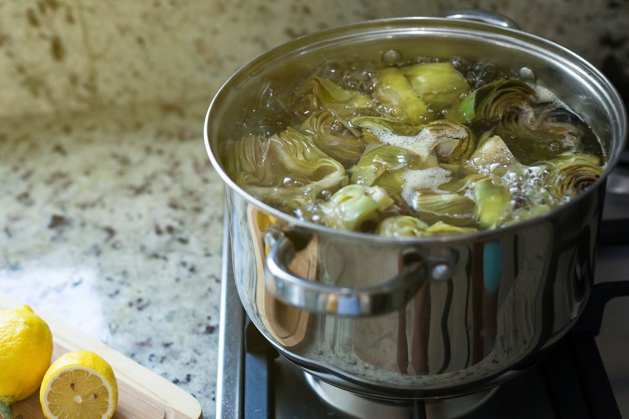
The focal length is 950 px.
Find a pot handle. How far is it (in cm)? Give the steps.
Location: (347, 295)
Opposite edges: (265, 279), (449, 277)
Size in the image = sqrt((449 - 265)**2 + (279 - 277)**2) = 184 px
True size ~ 10.2 cm
Depth = focal length * true size / size in the image = 950 * 10.2 / 184 = 52.7 cm
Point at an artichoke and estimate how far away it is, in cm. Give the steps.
Location: (283, 168)
Opposite edges: (225, 160), (347, 179)
Size in the image = sqrt((347 - 225)**2 + (179 - 160)**2) = 123 px
True size ~ 8.5 cm
Depth = focal length * true size / size in the image = 950 * 8.5 / 123 = 65.7 cm
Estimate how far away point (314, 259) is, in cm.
55.3
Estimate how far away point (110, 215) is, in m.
0.877
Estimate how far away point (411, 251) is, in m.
0.526
